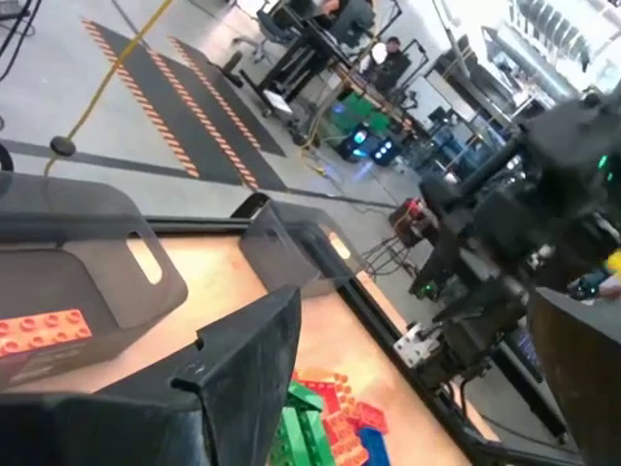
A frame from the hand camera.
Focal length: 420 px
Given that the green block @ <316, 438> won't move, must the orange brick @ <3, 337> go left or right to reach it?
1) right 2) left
1) right

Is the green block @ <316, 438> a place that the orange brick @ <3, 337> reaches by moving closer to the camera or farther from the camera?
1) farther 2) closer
1) farther

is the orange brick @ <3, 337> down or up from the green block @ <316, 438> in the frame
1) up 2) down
1) up

